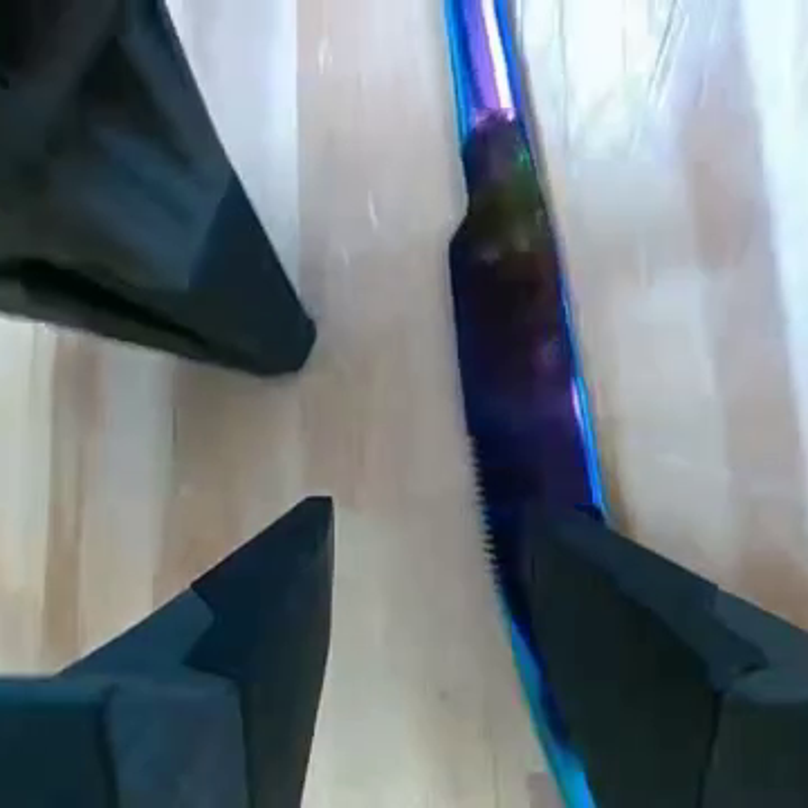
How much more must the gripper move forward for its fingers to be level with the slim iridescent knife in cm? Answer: About 1.1 centimeters
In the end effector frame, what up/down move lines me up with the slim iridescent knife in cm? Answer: 1.7 centimeters up
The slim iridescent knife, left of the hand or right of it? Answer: Right
